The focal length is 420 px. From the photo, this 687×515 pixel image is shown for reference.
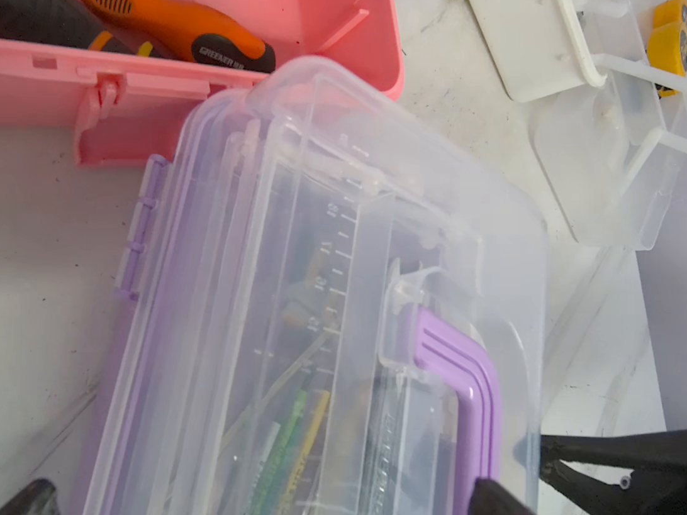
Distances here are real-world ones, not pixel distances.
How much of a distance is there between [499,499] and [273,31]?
0.267 m

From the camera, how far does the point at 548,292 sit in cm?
46.8

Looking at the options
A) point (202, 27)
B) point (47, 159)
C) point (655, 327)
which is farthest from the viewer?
point (655, 327)

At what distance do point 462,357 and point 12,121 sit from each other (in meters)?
0.206

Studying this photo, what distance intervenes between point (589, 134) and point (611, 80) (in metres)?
0.048

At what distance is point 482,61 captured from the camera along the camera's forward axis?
0.435 meters

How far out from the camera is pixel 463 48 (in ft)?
1.369

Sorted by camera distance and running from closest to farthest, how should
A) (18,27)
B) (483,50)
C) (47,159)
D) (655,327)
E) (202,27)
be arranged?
(18,27) < (47,159) < (202,27) < (483,50) < (655,327)

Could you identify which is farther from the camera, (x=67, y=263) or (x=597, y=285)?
(x=597, y=285)

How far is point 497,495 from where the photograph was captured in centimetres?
9.4

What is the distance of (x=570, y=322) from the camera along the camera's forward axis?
48.9 cm

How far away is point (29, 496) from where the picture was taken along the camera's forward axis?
0.075 meters

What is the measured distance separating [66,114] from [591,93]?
0.440 m

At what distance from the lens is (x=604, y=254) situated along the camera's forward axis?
56.5 cm

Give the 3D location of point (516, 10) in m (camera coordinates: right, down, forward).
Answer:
(0.148, -0.206, 0.412)

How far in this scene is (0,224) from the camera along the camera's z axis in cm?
16.2

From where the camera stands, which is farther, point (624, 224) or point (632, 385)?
point (632, 385)

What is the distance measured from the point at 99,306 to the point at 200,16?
147mm

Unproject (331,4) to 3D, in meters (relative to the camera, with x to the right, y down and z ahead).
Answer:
(-0.010, -0.145, 0.265)

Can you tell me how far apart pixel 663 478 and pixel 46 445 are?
286mm

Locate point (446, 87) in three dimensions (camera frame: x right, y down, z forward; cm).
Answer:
(8.5, -13.8, 39.1)

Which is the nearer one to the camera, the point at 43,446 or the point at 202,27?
the point at 43,446

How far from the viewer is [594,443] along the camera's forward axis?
224 mm
